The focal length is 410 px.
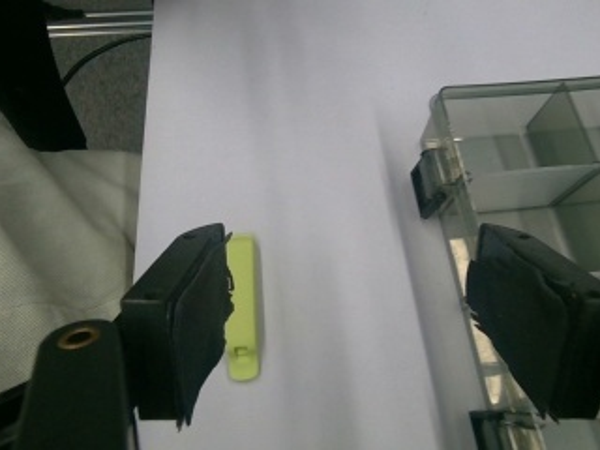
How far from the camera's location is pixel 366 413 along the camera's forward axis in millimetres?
176

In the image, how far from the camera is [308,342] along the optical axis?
0.19m

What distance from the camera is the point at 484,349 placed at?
0.17 metres

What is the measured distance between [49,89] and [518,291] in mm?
446

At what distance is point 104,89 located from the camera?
106.9cm

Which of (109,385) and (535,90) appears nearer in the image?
(109,385)

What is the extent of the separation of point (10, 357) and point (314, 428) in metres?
0.13

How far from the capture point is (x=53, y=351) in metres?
0.06

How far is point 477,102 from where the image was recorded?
0.20m

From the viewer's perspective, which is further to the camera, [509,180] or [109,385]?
[509,180]

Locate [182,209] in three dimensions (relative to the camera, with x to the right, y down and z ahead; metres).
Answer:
(-0.061, -0.008, 0.215)

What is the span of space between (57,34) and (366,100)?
123.9 centimetres

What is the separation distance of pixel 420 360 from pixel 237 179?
13.0 centimetres

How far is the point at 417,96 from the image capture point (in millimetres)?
243

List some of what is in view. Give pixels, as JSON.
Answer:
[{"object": "small yellow-green clip", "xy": [240, 304]}]

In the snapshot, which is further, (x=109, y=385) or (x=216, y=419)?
(x=216, y=419)

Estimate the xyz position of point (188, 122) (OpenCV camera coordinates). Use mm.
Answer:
(-64, -59, 236)

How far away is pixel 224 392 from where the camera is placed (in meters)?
0.18
